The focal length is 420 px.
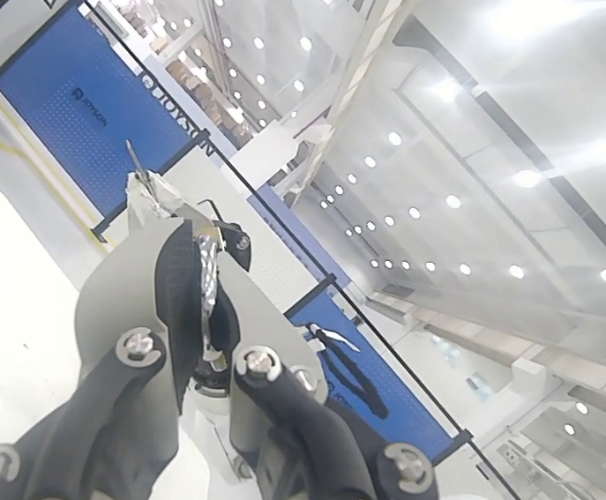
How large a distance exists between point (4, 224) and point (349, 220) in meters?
7.28

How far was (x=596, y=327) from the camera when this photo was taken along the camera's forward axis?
595.9 cm

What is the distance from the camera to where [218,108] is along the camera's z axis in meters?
6.56

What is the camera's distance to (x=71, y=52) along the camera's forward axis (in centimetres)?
300.7

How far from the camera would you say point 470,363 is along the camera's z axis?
23.910ft

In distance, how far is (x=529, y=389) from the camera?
650.9 cm

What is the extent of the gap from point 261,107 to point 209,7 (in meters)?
1.69

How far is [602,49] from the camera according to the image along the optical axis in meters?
3.76

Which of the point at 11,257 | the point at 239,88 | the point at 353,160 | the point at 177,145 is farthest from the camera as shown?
the point at 353,160

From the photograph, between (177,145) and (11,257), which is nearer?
(11,257)

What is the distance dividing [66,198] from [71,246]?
0.71m

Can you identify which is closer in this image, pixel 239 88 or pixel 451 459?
pixel 451 459

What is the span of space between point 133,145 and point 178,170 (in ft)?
1.33

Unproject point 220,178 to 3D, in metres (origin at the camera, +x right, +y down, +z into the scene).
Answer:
(-0.617, -0.541, 3.154)

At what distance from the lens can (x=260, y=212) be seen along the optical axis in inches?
128.40

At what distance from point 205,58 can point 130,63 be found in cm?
361.3

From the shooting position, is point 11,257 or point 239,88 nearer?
point 11,257

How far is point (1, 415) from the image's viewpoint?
329mm

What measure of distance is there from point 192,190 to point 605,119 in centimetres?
364.2

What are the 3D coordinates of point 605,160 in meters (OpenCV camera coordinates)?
(2.766, -0.826, 4.400)

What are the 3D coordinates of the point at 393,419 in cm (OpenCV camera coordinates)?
(66.5, 125.4, 328.2)

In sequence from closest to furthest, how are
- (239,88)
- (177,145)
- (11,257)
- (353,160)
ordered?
1. (11,257)
2. (177,145)
3. (239,88)
4. (353,160)

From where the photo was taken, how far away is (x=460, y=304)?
7.87 meters
